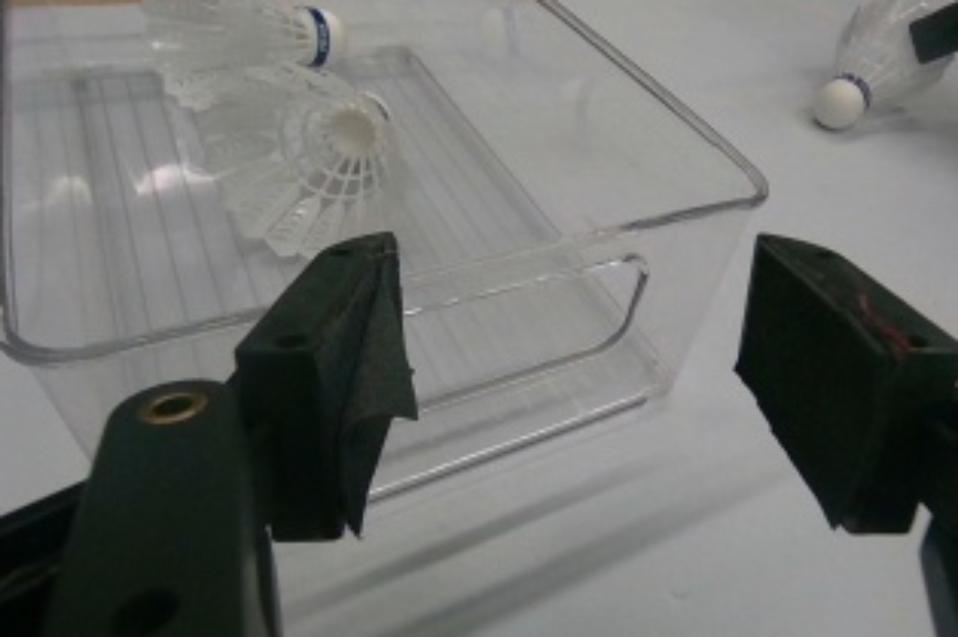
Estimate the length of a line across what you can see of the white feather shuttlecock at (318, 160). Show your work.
Physical size ≈ 7.3 cm
Opposite edges: (205, 160), (388, 160)
Size in pixels = 388 − 205 = 183 px
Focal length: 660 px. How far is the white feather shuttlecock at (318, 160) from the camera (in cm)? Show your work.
Distance = focal length × physical size / size in pixels = 660 × 7.3 / 183 = 26.3 cm
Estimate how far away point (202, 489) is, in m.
0.061
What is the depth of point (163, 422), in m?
0.070
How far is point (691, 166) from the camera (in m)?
0.185
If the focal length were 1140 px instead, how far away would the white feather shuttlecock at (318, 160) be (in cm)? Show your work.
Distance = focal length × physical size / size in pixels = 1140 × 7.3 / 183 = 45.5 cm
